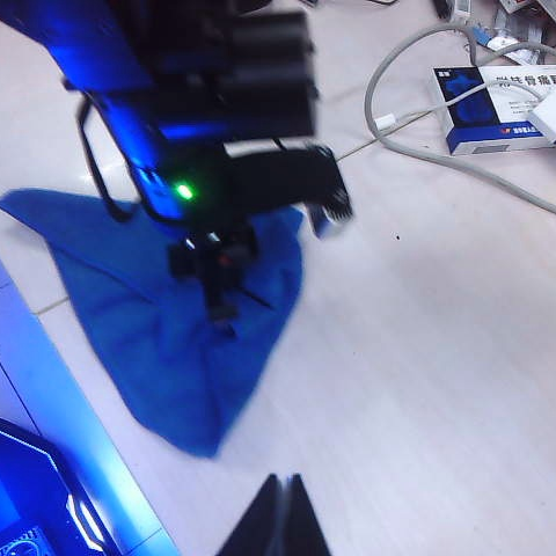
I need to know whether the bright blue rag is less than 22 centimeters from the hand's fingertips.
No.
